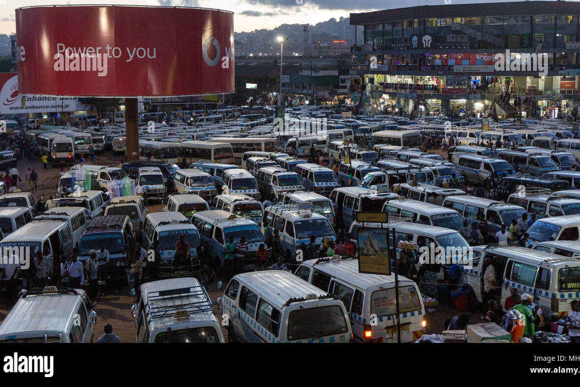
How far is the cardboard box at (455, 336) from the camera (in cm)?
878.1
